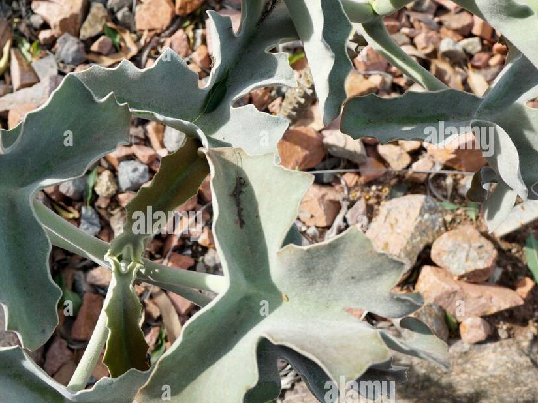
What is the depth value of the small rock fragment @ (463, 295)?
Approx. 46.0cm.
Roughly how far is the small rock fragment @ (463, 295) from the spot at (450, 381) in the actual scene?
Approx. 4.3cm.
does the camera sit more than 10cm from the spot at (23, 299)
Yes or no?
Yes.
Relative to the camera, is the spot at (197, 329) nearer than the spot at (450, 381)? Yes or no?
Yes.
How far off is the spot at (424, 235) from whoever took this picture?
Approx. 47.3cm.
